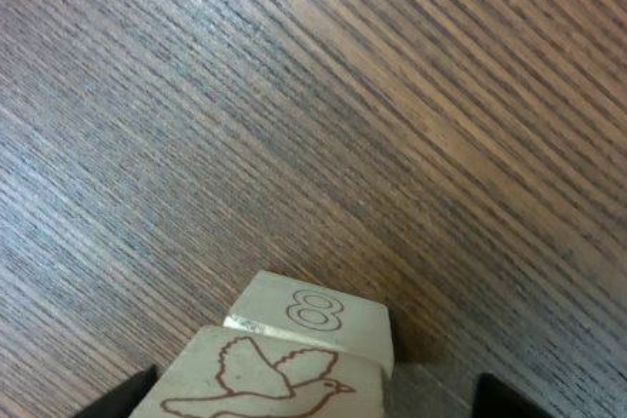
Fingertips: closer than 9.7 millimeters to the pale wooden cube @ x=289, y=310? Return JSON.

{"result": false}

